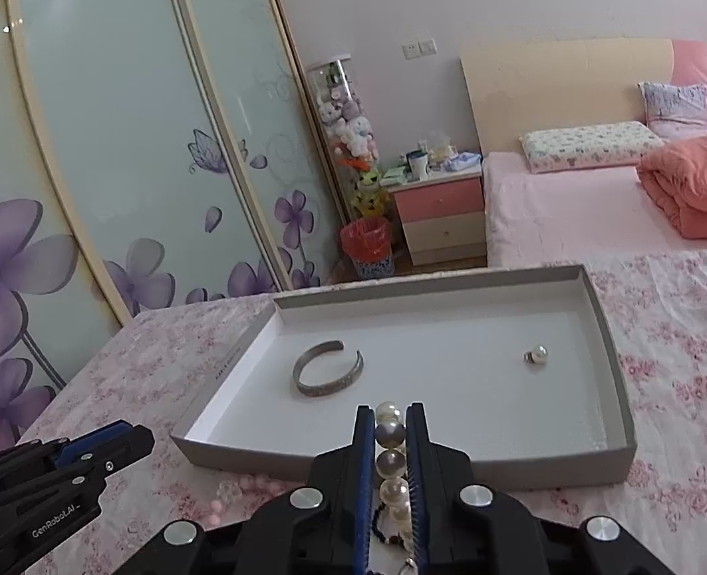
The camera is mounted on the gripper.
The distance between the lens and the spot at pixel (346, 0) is 1.847 metres.
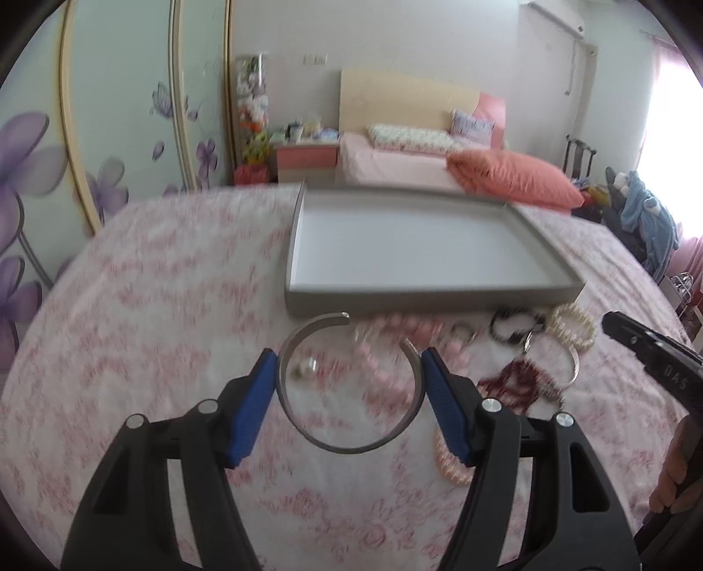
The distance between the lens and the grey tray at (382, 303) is 0.207 metres.
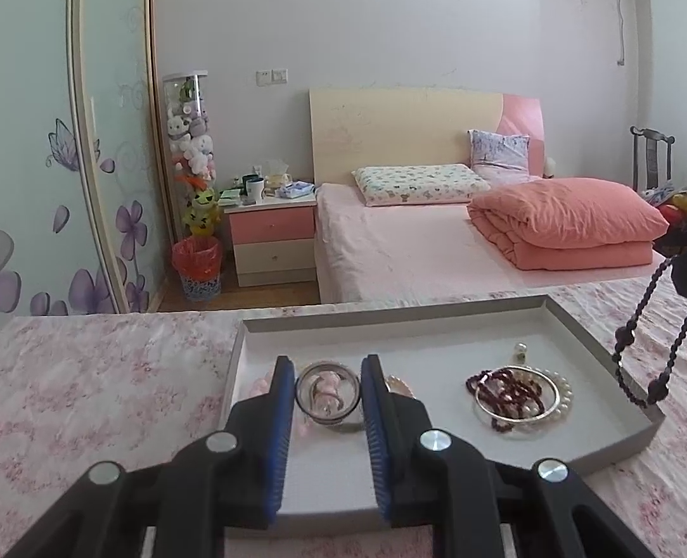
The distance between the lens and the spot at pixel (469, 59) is 1.994 metres.
